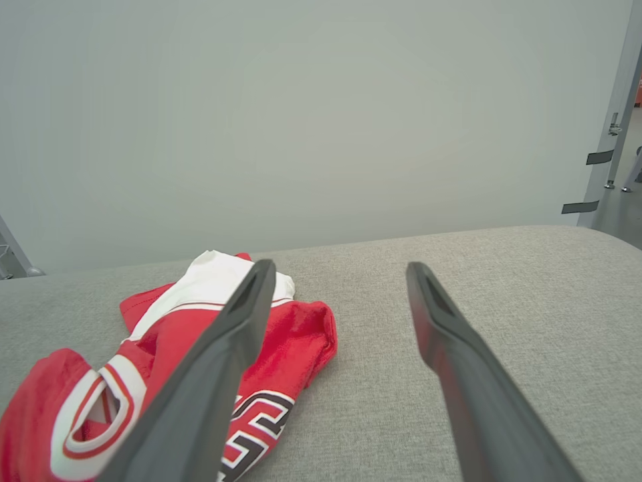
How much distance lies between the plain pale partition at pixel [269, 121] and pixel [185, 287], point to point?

Approximately 346 mm

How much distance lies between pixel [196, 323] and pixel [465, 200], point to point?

Approximately 526 mm

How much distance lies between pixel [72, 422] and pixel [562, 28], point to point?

Approximately 699 mm

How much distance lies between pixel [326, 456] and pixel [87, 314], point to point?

Approximately 294 mm

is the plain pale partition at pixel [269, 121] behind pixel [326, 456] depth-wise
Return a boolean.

True

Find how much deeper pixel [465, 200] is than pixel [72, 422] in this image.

Approximately 420 mm

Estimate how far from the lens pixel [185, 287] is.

Approximately 311 mm

